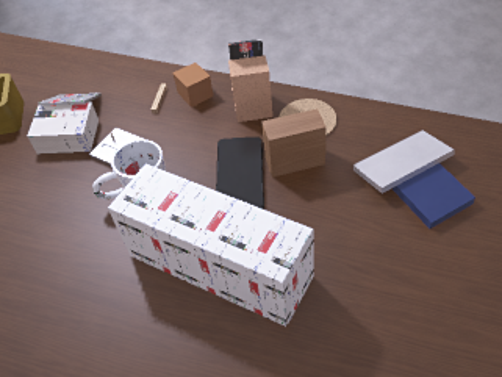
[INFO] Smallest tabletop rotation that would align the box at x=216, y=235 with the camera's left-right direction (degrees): 29
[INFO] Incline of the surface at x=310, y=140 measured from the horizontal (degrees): 89
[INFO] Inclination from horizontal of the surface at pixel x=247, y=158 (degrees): 0
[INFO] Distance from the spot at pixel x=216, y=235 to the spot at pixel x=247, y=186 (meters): 0.185
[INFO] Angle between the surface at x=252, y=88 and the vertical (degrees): 0
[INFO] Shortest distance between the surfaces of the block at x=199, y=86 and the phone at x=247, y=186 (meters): 0.099
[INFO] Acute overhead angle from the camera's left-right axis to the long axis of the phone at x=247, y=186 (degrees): 89
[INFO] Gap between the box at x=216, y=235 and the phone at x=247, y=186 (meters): 0.033
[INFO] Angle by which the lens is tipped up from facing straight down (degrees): 39
